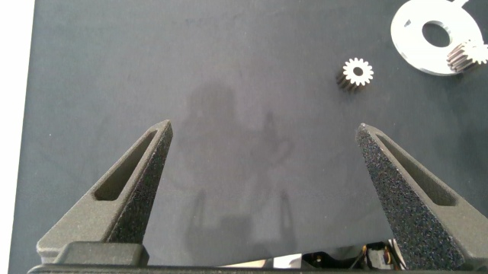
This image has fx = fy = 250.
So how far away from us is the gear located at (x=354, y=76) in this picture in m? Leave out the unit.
0.34
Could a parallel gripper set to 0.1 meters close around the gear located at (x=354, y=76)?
Yes
